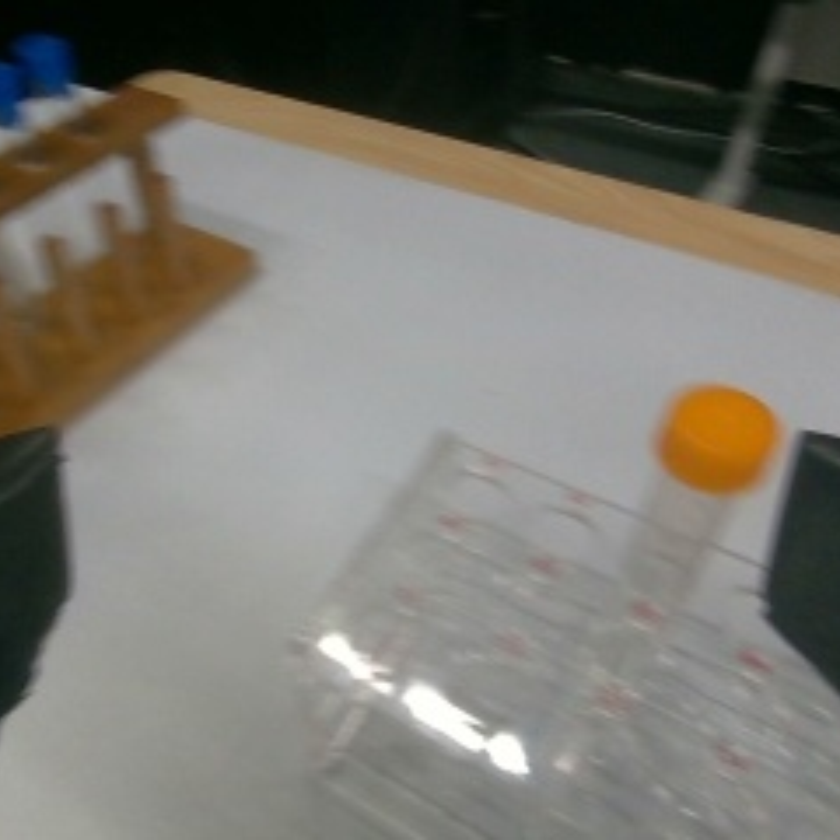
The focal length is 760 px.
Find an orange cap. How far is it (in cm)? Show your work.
Pixel: (719, 439)
Edges: (694, 486), (741, 392)
Size in the image = sqrt((741 - 694)^2 + (486 - 392)^2) = 105 px
Physical size: about 2.1 cm
Distance = focal length * physical size / size in the image = 760 * 2.1 / 105 = 15.2 cm
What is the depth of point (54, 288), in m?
0.30
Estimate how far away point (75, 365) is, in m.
0.32
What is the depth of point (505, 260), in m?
0.40
